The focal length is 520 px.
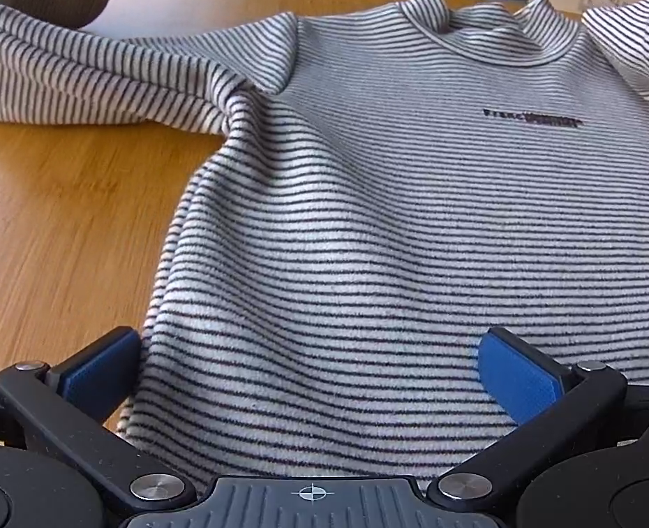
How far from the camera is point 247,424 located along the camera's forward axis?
0.131m

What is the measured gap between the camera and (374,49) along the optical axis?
10.65 inches

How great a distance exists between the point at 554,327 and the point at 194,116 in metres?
0.169

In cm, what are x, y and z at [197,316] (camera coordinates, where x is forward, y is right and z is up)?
(14.6, -3.6, -1.5)

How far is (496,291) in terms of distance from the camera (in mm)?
170

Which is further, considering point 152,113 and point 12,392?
point 152,113

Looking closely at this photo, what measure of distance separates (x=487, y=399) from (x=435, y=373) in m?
0.017

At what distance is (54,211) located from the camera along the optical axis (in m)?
0.192

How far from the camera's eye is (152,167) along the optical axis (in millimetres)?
212

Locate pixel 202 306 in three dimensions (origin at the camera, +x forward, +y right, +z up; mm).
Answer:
(148, -35, -12)

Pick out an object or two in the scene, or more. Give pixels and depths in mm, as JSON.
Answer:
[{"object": "striped shirt", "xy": [446, 223], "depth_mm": 190}]

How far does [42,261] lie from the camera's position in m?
0.174

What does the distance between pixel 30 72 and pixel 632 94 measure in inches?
12.96

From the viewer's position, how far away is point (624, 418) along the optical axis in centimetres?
8.8

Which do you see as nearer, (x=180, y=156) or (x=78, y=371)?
(x=78, y=371)

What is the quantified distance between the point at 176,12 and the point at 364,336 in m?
0.283

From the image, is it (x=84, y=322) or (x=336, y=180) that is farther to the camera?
(x=336, y=180)

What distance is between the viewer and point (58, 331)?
0.511 ft
